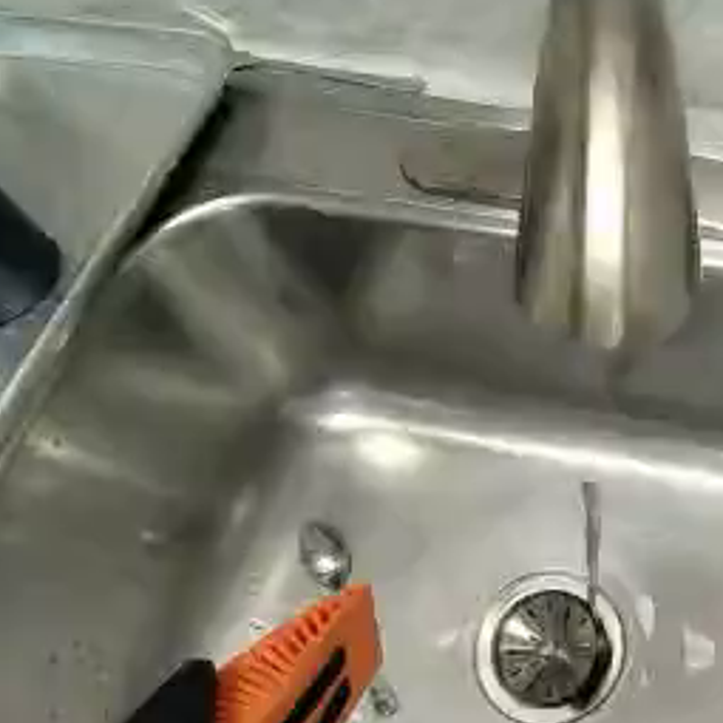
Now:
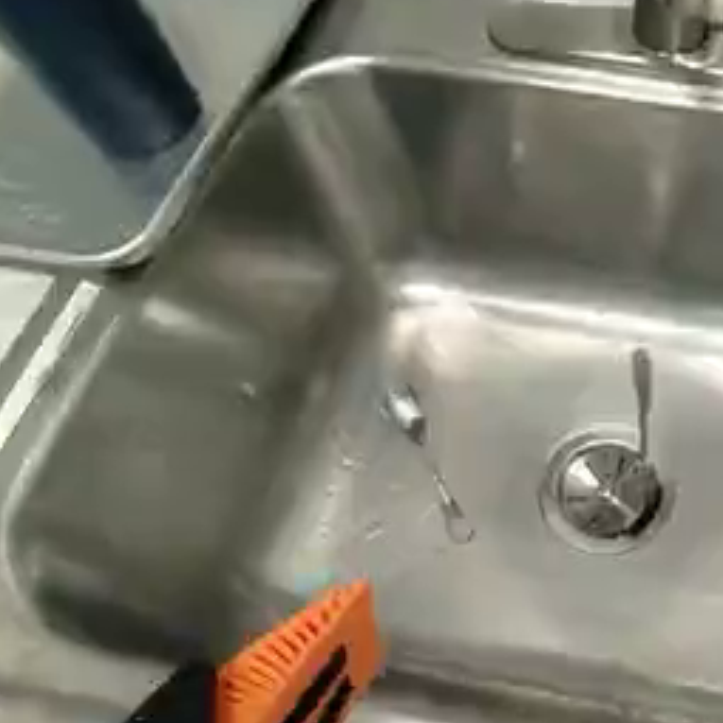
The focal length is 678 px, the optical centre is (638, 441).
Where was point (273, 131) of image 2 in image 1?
[144, 287]
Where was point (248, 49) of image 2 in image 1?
[115, 196]
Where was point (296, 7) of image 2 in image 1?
[176, 141]
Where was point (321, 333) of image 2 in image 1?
[227, 482]
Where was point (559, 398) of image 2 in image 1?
[497, 539]
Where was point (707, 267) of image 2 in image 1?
[660, 400]
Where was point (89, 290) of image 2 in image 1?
out of view
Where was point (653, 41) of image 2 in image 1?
hidden
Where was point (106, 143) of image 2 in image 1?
out of view
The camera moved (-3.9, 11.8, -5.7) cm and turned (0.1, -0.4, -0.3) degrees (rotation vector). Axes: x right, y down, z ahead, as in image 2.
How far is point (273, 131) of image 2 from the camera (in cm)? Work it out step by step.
Same point in image 1: (144, 287)
Lens distortion: small
Without the rotation = (144, 287) rotated by (-0.1, 0.4, 0.3) degrees = (152, 286)
Shift in y = 286 - 131 = 155 px
Pixels from centre = 286 - 441 = -155 px
Depth = (focal length * move down - pixels from centre * move ahead) / shift = (678 * 11.8 - (-155) * (-5.7)) / 155 = (8000.4 - 883.5) / 155 = 7116.9 / 155 = 45.9 cm
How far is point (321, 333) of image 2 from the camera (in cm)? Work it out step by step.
Same point in image 1: (227, 482)
Lens distortion: small
Without the rotation = (227, 482) rotated by (-0.1, 0.4, 0.3) degrees = (233, 481)
Shift in y = 481 - 333 = 148 px
Pixels from centre = 481 - 441 = 40 px
Depth = (focal length * move down - pixels from centre * move ahead) / shift = (678 * 11.8 - 40 * (-5.7)) / 148 = (8000.4 - (-228)) / 148 = 8228.4 / 148 = 55.6 cm
